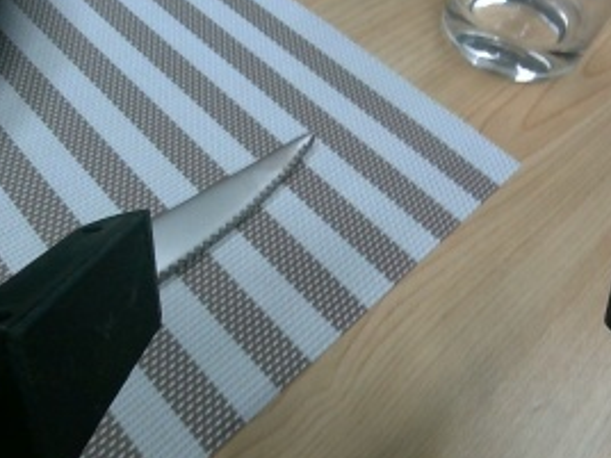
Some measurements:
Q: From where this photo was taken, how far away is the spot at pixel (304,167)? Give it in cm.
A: 17.1 cm
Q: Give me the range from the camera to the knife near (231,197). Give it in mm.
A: 160 mm
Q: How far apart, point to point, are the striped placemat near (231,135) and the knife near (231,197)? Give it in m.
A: 0.029 m
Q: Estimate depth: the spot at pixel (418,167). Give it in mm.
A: 174 mm
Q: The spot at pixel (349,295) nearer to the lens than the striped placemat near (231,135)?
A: Yes
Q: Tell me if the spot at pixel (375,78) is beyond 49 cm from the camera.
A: No
